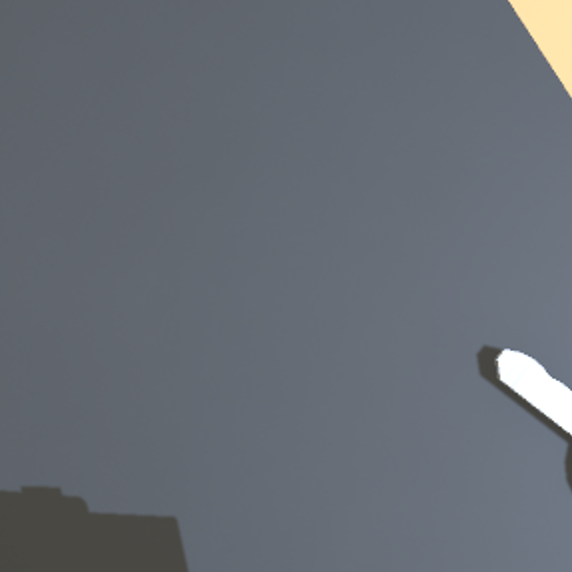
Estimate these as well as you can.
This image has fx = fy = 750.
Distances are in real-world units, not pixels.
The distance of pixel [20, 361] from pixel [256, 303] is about 4.8 cm.
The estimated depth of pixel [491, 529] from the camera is 14.3 cm.
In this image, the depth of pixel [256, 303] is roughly 15.0 cm.
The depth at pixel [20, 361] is 15.2 cm.
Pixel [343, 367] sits 14.8 cm from the camera.
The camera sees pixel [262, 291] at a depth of 15.0 cm.
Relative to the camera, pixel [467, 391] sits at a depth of 14.6 cm.
